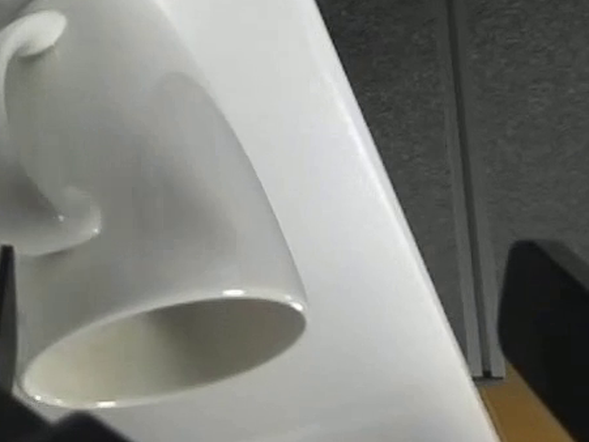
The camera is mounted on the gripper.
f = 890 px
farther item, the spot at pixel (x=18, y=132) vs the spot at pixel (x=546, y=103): the spot at pixel (x=546, y=103)
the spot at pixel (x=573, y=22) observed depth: 2.13 meters
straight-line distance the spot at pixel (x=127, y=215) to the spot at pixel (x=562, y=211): 3.05 meters
